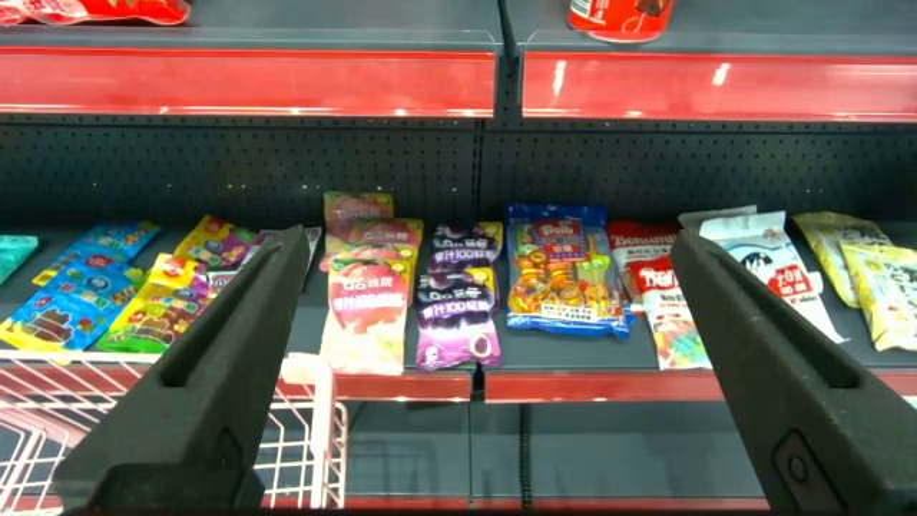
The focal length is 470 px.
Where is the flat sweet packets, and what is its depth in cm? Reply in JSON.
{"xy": [459, 293], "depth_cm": 65.8}
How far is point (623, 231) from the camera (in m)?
0.755
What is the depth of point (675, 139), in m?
0.680
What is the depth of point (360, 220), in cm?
75.3
